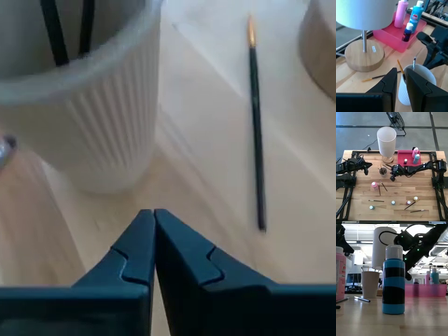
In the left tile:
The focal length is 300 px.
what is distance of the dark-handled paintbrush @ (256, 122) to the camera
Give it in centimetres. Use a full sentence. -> The dark-handled paintbrush @ (256, 122) sits 19.3 cm from the camera.
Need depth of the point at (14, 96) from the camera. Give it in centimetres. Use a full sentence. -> The point at (14, 96) sits 7.5 cm from the camera.
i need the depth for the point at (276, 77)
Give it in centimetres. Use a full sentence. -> Looking through the camera, the point at (276, 77) is about 20.9 cm away.
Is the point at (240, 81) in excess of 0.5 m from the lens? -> nope
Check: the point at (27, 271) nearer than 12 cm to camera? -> nope
